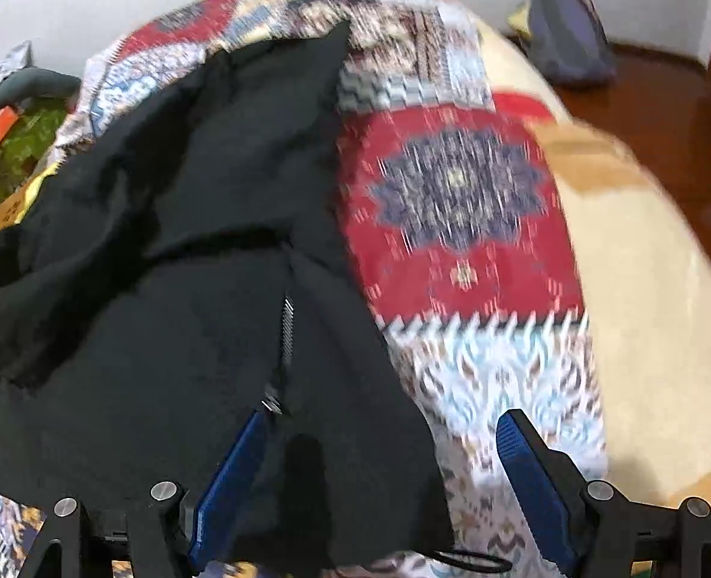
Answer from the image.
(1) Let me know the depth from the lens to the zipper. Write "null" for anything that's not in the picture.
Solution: 17.2 cm.
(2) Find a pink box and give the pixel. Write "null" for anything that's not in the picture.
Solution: null
